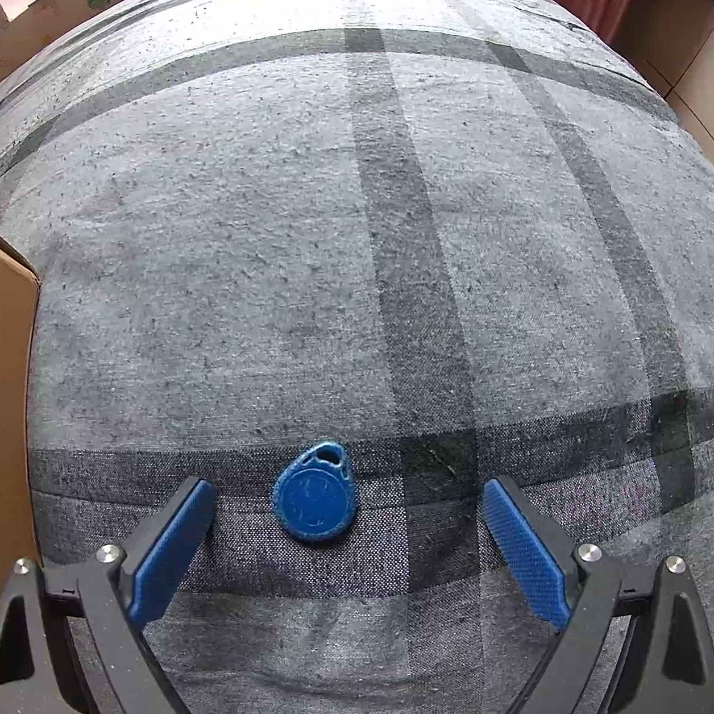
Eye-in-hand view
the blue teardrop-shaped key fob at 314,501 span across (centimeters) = 2.8
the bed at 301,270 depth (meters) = 0.123
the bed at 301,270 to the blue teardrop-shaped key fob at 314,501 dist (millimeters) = 81
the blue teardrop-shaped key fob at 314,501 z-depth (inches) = 4.2
